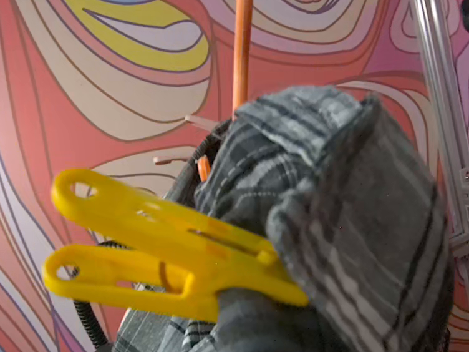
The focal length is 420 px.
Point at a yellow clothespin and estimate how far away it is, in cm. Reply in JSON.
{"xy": [193, 255], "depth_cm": 8.7}
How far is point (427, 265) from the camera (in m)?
0.10
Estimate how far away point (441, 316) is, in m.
0.10
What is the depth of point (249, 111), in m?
0.12
